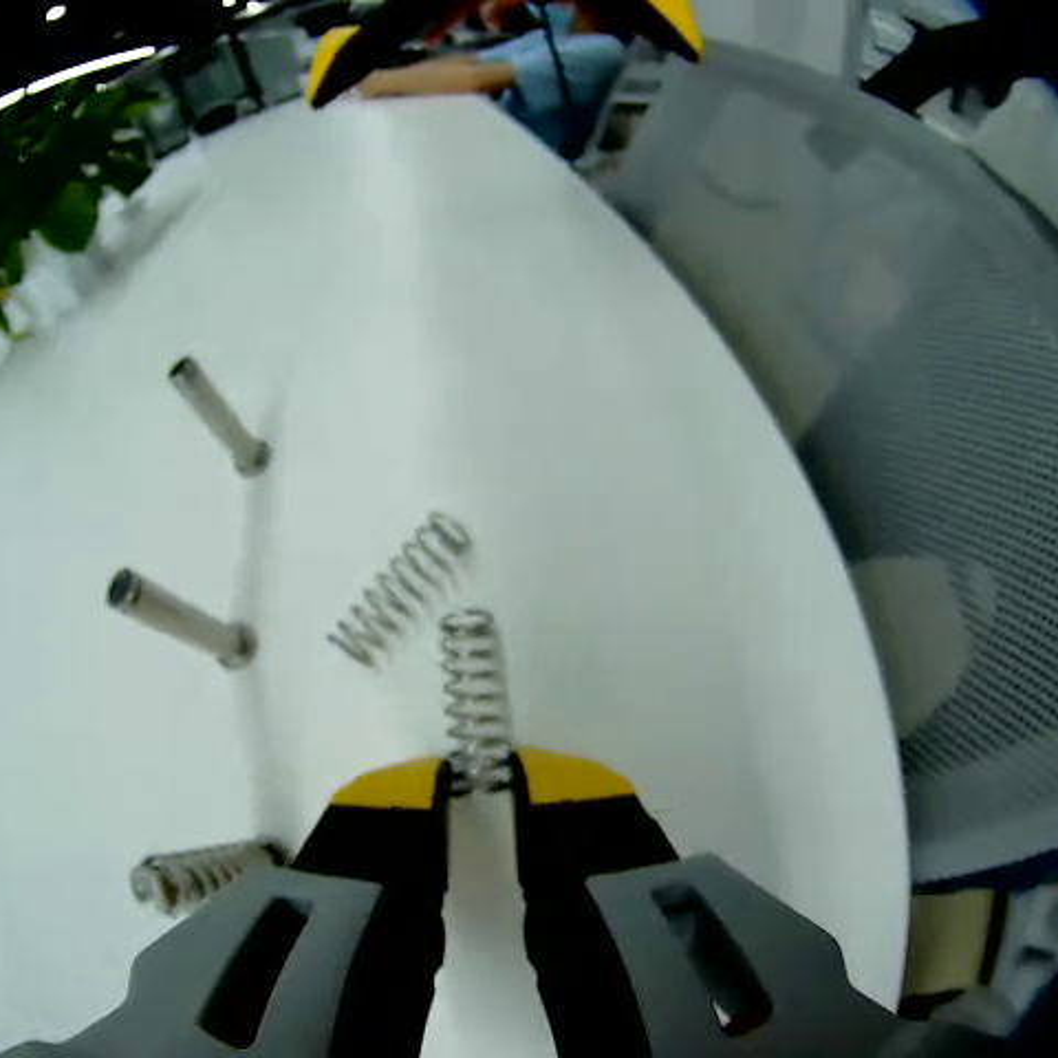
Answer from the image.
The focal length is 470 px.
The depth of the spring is 12.8 centimetres.
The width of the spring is 1.7 centimetres.
